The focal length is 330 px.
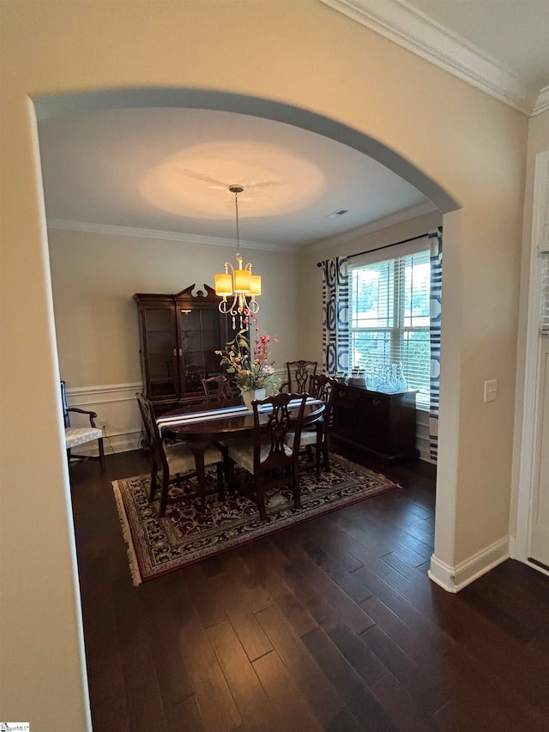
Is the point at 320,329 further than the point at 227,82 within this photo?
Yes

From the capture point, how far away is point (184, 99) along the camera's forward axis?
106 cm

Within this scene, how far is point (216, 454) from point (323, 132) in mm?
2416

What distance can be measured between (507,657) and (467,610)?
10.1 inches

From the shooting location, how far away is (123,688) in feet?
4.60

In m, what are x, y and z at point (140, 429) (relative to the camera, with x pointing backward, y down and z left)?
(-4.35, 0.83, 1.76)

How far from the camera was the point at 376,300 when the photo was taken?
4.22 metres

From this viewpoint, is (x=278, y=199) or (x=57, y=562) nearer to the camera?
(x=57, y=562)

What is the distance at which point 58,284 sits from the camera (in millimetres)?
3836

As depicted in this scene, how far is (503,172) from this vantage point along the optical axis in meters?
1.85

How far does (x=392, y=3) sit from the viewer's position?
4.29 feet

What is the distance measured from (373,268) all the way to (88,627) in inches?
166

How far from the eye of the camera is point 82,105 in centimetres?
95

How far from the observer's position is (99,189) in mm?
2924

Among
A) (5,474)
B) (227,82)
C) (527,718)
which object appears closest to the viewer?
(5,474)

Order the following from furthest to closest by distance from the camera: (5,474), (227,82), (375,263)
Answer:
(375,263)
(227,82)
(5,474)

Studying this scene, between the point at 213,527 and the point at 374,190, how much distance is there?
10.5ft

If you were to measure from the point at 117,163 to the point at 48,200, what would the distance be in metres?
1.20

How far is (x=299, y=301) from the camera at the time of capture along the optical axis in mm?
5402

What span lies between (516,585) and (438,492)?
69 centimetres

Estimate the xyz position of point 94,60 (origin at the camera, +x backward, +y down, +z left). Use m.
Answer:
(-0.90, -0.83, 0.49)

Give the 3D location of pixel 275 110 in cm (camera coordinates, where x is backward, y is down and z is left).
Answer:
(-118, -91, 0)

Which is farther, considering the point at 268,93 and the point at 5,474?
the point at 268,93
